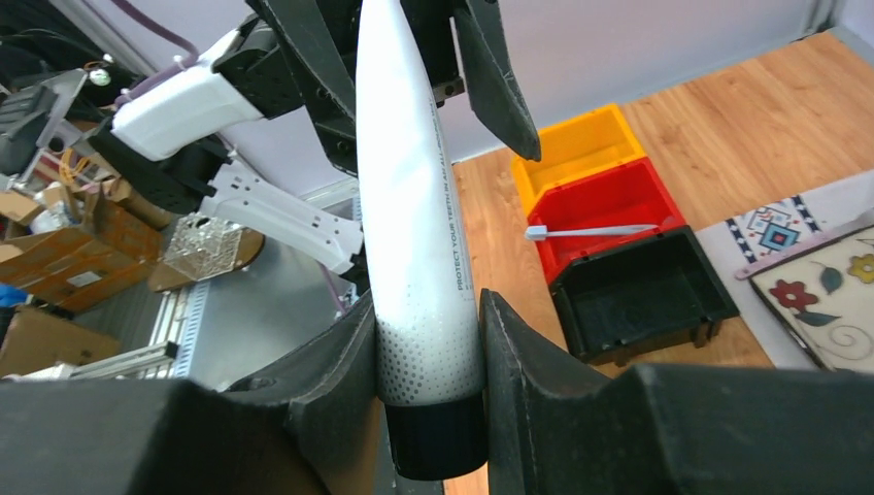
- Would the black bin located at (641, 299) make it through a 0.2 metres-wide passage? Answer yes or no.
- Yes
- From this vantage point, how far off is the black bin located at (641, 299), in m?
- 0.567 metres
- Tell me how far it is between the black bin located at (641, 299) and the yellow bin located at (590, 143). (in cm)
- 27.4 centimetres
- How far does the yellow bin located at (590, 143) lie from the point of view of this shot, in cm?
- 71.0 centimetres
